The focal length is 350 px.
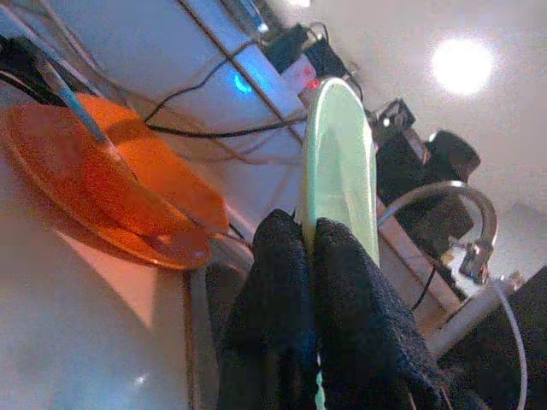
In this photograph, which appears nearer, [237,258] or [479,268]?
[479,268]

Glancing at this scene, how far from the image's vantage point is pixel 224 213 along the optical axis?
396mm

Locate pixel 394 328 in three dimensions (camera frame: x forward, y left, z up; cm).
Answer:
(6.0, -2.1, -2.1)

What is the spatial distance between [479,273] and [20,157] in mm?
490

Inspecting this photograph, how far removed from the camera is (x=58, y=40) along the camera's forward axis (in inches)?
16.75

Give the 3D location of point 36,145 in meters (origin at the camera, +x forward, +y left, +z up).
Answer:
(0.267, 0.186, 0.049)

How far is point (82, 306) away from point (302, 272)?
0.193 m

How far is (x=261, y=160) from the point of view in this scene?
1.869 feet

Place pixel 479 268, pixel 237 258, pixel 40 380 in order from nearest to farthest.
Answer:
pixel 40 380 → pixel 479 268 → pixel 237 258

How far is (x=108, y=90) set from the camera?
45.9cm

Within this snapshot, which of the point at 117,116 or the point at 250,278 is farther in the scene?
the point at 117,116

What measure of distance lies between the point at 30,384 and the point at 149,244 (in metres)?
0.176

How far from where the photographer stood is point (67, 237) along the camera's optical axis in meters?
0.239

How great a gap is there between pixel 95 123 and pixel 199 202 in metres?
0.172

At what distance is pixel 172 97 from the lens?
48.5 centimetres

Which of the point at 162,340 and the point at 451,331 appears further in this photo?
the point at 451,331

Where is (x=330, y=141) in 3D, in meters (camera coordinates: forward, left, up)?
(0.178, -0.028, 0.035)

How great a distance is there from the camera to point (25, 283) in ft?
0.619

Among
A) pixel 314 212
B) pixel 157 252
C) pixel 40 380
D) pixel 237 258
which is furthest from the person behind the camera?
pixel 237 258

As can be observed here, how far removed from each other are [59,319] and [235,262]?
1.079ft

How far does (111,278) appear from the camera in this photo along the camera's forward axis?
248 mm

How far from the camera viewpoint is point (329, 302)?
0.069m

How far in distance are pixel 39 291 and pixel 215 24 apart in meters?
0.399
